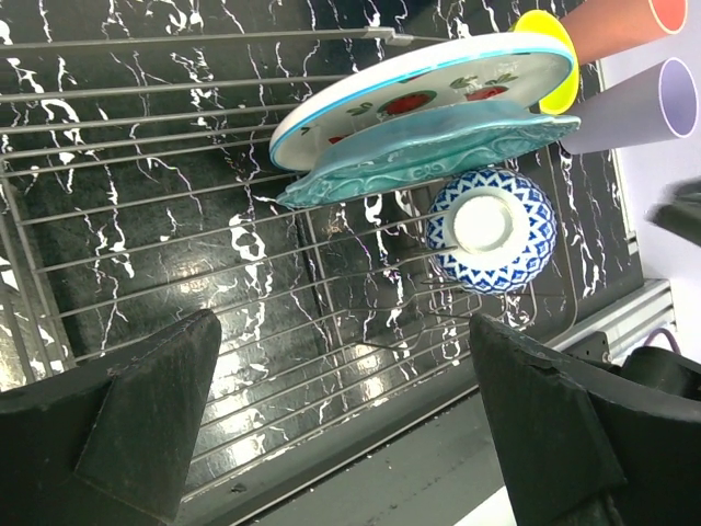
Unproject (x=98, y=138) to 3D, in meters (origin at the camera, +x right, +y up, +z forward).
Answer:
(-0.180, 0.091, 0.299)

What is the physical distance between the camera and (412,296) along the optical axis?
43.1cm

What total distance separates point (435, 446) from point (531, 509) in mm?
363

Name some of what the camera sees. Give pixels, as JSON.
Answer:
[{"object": "yellow-green bowl", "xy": [560, 96]}]

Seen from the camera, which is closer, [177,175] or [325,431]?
[177,175]

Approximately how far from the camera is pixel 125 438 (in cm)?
8.4

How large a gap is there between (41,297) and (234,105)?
20.0 cm

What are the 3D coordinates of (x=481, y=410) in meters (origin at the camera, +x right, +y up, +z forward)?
(0.145, -0.160, 0.475)

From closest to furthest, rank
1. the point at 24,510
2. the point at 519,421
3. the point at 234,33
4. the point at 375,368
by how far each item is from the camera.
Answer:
the point at 24,510
the point at 519,421
the point at 234,33
the point at 375,368

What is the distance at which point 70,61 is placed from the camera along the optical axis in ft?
0.96

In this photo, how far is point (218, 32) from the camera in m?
0.34

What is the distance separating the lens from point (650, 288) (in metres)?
0.68

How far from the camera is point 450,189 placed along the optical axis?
1.212 ft

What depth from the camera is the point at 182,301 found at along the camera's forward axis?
324 mm

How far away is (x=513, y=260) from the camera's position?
0.34m

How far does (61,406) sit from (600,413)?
0.09 metres

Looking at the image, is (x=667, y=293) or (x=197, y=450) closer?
(x=197, y=450)

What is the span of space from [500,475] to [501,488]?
1.6cm
